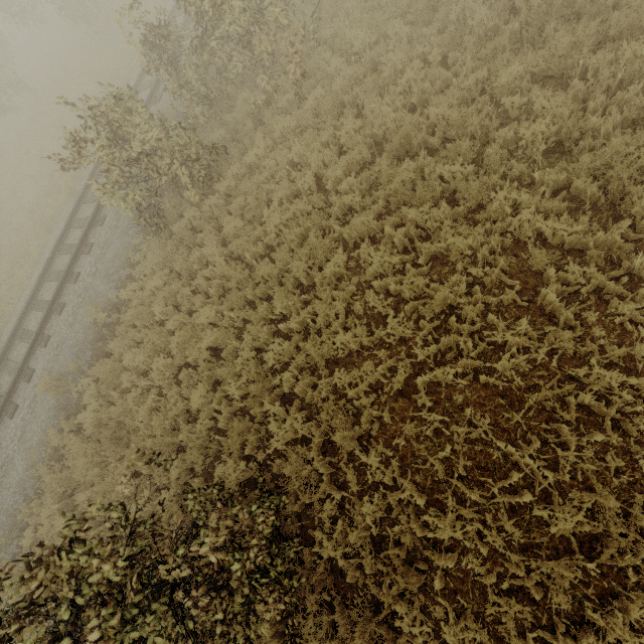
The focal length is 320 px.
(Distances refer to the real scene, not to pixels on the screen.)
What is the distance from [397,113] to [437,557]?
26.5ft

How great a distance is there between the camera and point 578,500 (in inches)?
159

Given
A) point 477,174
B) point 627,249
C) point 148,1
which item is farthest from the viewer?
point 148,1

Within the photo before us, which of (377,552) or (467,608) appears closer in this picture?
(467,608)

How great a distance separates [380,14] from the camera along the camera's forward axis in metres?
7.89

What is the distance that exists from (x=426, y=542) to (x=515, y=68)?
8148 millimetres

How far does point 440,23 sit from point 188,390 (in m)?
10.3

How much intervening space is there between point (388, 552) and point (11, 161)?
27.8 metres

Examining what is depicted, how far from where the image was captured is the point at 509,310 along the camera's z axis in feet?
16.7

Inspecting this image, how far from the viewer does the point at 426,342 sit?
5492 millimetres

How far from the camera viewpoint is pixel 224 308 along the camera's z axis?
24.9 ft

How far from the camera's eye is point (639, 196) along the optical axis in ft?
14.1

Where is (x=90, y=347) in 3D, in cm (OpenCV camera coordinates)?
(-653, 72, 907)

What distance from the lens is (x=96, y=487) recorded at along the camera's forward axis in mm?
6902

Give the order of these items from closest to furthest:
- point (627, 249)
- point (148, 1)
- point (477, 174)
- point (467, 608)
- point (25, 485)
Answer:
point (467, 608), point (627, 249), point (477, 174), point (25, 485), point (148, 1)

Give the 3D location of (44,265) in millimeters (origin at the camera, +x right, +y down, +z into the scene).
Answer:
(-9376, -1923, 10891)

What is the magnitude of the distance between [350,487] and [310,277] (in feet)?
13.6

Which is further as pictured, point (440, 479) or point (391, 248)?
point (391, 248)

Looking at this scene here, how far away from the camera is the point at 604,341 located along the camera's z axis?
429 cm

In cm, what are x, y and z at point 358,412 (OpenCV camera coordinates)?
(64, 157, 560)

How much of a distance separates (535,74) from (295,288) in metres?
6.21

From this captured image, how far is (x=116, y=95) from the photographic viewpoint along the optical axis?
729 centimetres

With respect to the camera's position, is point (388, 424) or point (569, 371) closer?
point (569, 371)
